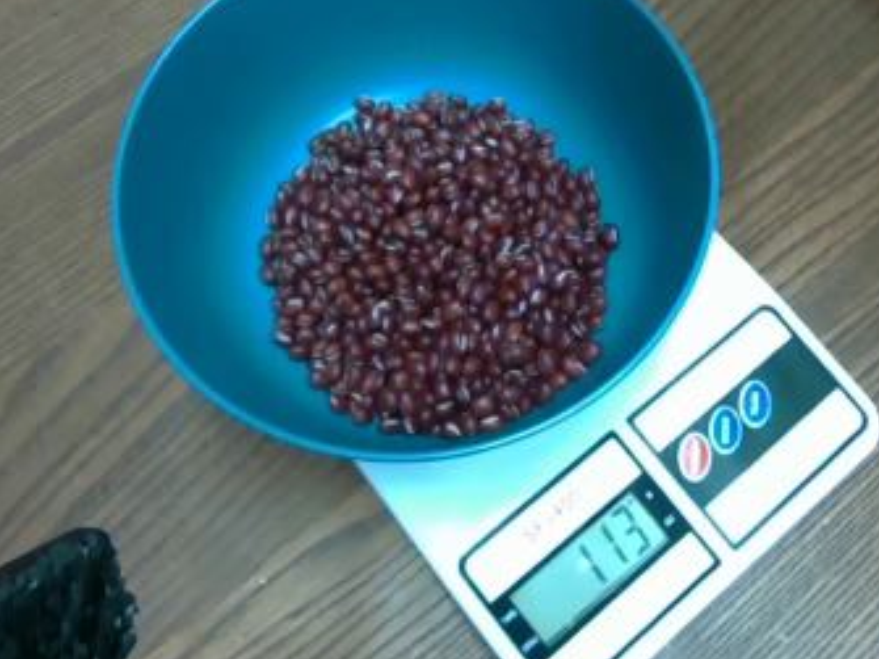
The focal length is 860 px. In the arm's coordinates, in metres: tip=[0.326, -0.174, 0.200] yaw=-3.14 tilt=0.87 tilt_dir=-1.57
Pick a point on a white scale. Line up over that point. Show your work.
White scale: at (583, 529)
Where the gripper would land: (538, 626)
Offset right in the picture: about 0.014 m
Offset up in the picture: about 0.030 m
Picture right, in the arm's axes = (cos(yaw), sin(yaw)) = (cos(-3.14), sin(-3.14)) = (-1.000, -0.002)
Picture up, in the arm's axes = (-sin(yaw), cos(yaw)) = (0.002, -1.000)
Move = offset right * picture right + offset up * picture up = 0.014 * (-1.000, -0.002) + 0.030 * (0.002, -1.000) = (-0.014, -0.030) m
Goal = tip + move = (0.326, -0.174) + (-0.014, -0.030) = (0.312, -0.204) m
Length of the move = sqrt((-0.014)^2 + (-0.030)^2) = 0.033 m
Lined up to begin with (within 0.02 m)? 0.033 >= 0.02, so no
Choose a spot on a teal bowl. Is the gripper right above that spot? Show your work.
Teal bowl: at (397, 11)
Where the gripper would land: (538, 626)
Offset right in the picture: about -0.050 m
Offset up in the picture: about 0.191 m
Picture right, in the arm's axes = (cos(yaw), sin(yaw)) = (cos(-3.14), sin(-3.14)) = (-1.000, -0.002)
Picture up, in the arm's axes = (-sin(yaw), cos(yaw)) = (0.002, -1.000)
Move = offset right * picture right + offset up * picture up = -0.050 * (-1.000, -0.002) + 0.191 * (0.002, -1.000) = (0.050, -0.191) m
Goal = tip + move = (0.326, -0.174) + (0.050, -0.191) = (0.376, -0.365) m
Length of the move = sqrt(0.050^2 + (-0.191)^2) = 0.197 m
Lined up (within 0.02 m)? 0.197 >= 0.02, so no
